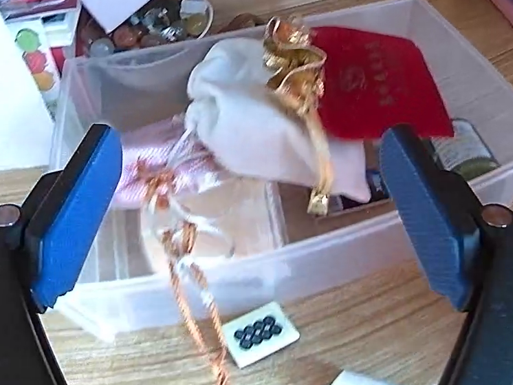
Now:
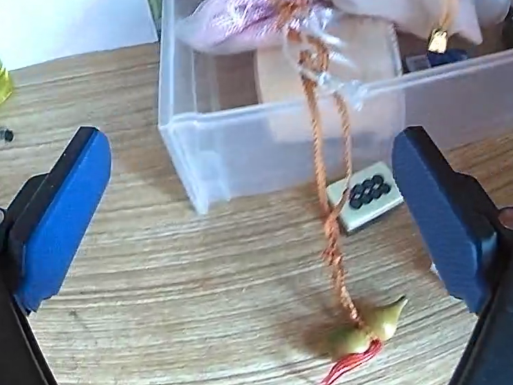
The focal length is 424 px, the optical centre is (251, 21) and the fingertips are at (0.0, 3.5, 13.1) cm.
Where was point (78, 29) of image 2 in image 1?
out of view
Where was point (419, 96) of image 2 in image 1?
[295, 262]
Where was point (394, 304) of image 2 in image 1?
out of view
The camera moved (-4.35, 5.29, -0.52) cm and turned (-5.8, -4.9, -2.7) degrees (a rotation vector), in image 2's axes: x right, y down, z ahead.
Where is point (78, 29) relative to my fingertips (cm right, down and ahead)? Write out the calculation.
Same point in image 1: out of view, so can't triangulate
Depth by eye ≈ 29.0 cm
Right of the camera ≈ -12.6 cm
Down from the camera ≈ 0.6 cm
From the fingertips = (right, down, depth) − fingertips = (-12.6, 0.6, 29.0) − (0.0, 3.5, 13.1) = (-12.6, -2.9, 15.9) cm
Between the fingers? no
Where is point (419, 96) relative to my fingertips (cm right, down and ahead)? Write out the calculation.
Same point in image 1: (295, 262)
Lens distortion: too large to triangulate
Depth by eye ≈ 16.7 cm
Right of the camera ≈ 7.1 cm
Down from the camera ≈ 3.2 cm
From the fingertips = (right, down, depth) − fingertips = (7.1, 3.2, 16.7) − (0.0, 3.5, 13.1) = (7.1, -0.3, 3.6) cm
Between the fingers? no
